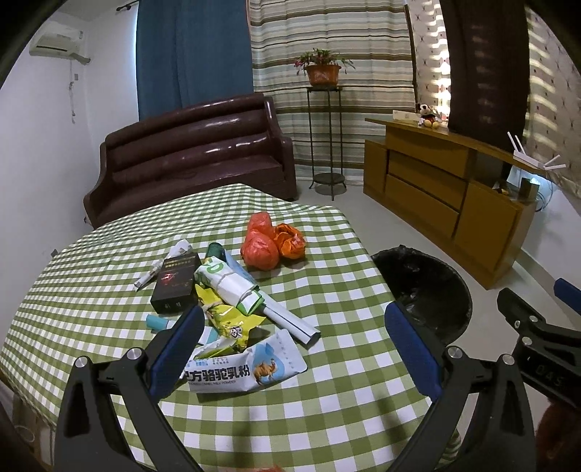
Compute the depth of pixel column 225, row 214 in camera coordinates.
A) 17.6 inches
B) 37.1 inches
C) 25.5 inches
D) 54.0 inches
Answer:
A
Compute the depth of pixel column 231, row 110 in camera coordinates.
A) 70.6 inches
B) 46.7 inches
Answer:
A
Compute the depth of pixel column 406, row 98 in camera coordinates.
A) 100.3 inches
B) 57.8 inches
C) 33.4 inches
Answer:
B
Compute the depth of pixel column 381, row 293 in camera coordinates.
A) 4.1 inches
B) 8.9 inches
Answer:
B
